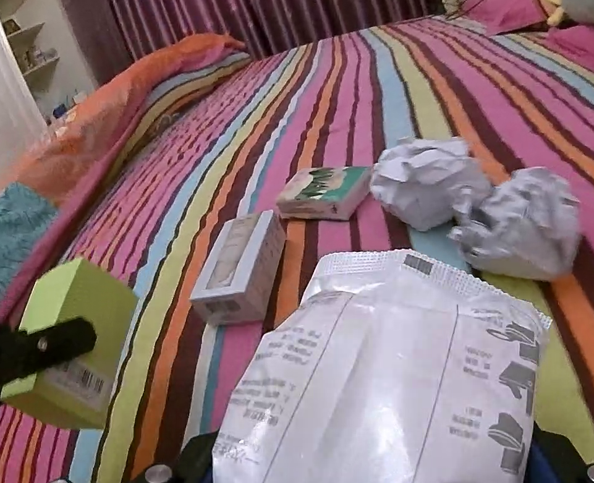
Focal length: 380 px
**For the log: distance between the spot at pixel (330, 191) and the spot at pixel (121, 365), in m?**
0.223 meters

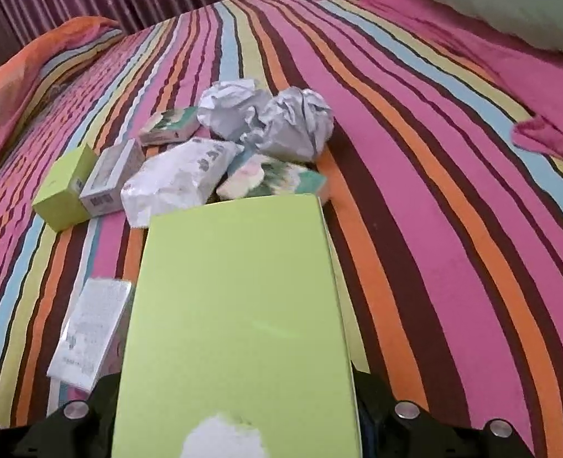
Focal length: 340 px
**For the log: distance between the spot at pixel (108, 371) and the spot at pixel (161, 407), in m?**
0.135 meters

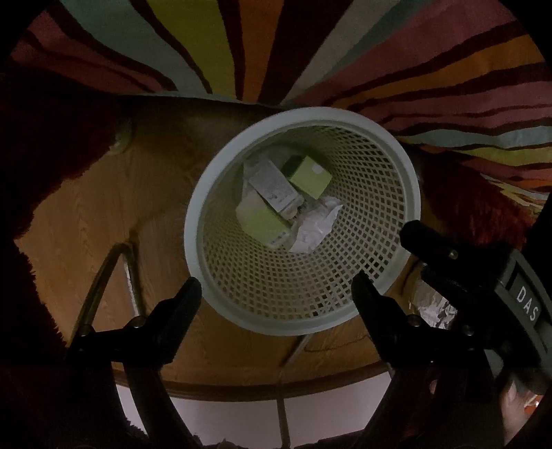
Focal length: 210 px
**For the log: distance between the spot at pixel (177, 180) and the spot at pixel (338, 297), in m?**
0.330 meters

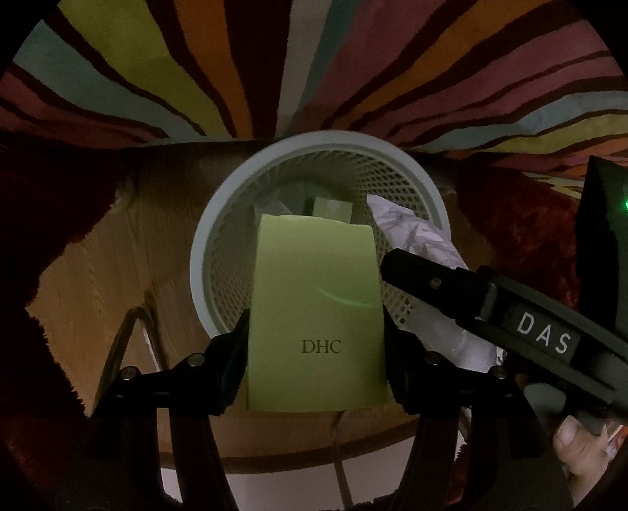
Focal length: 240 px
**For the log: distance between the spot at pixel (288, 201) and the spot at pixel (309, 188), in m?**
0.034 meters

